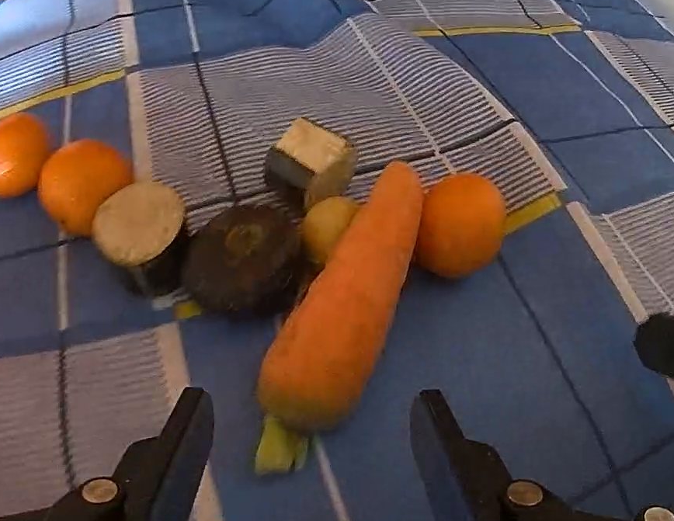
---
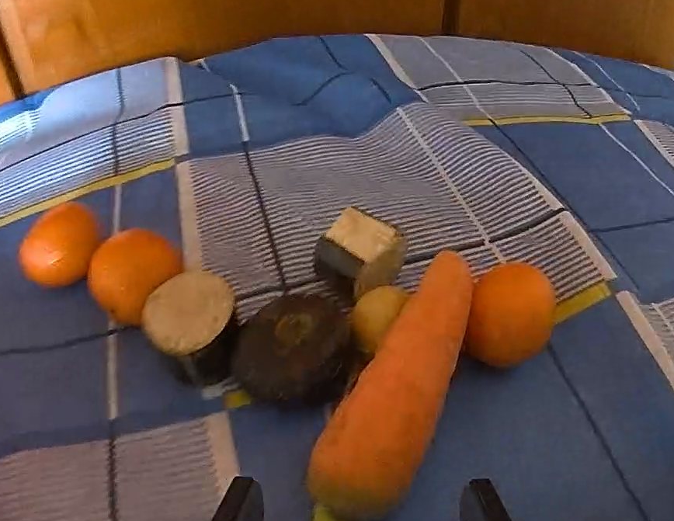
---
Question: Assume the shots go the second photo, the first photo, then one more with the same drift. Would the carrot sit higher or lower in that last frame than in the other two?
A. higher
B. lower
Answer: A. higher

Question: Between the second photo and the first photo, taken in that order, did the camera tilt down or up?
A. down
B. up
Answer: A. down

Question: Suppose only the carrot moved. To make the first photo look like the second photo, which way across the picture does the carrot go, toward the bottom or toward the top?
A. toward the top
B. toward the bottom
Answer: B. toward the bottom

